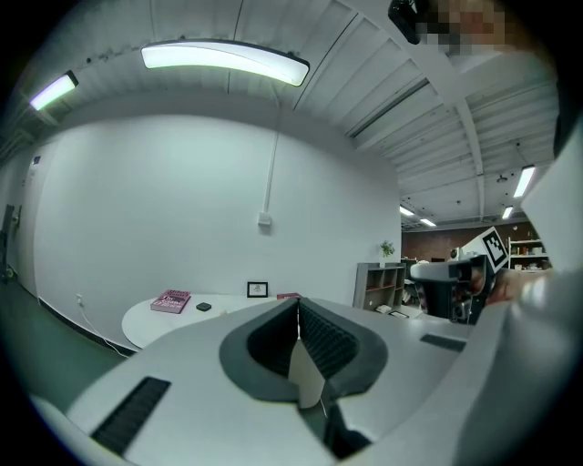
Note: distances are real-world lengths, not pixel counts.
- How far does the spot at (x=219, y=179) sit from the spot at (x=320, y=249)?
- roughly 999 millimeters
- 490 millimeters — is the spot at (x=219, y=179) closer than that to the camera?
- Nope.
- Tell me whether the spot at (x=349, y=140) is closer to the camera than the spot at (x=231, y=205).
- Nope.
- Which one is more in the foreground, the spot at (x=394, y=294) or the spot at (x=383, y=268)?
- The spot at (x=383, y=268) is in front.
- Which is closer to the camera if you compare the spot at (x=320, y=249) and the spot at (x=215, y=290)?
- The spot at (x=215, y=290), it seems.
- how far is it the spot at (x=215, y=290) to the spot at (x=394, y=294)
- I'd say 2110 millimeters.
